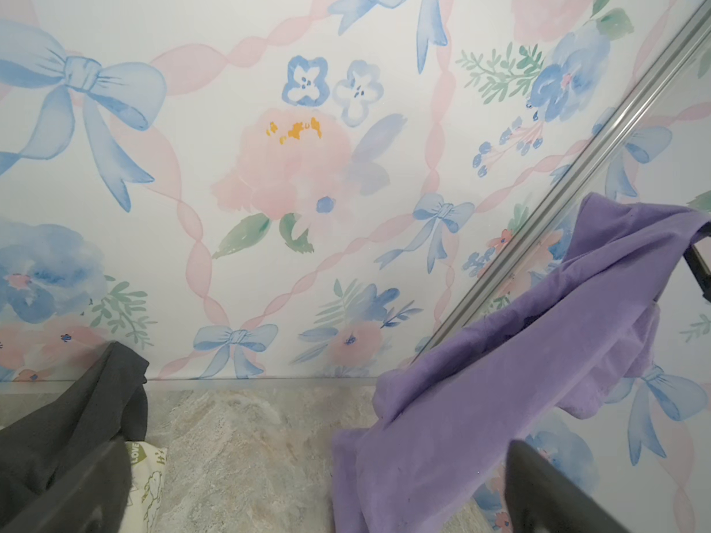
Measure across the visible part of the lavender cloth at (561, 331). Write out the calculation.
Physical span ~ 52.4 cm
Edges: (335, 528), (699, 212)
Apparent span = sqrt((699 - 335)**2 + (528 - 212)**2) = 482 px
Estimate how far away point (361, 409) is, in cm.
76.5
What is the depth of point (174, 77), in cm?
38.6
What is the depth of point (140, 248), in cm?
47.1
